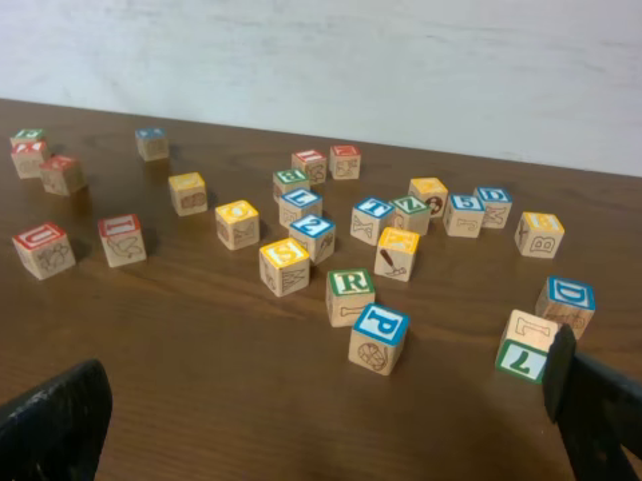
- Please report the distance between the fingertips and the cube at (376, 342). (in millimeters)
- approximately 183 millimetres
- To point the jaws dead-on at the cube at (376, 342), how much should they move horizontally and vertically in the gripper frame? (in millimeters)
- right: 32 millimetres; down: 101 millimetres
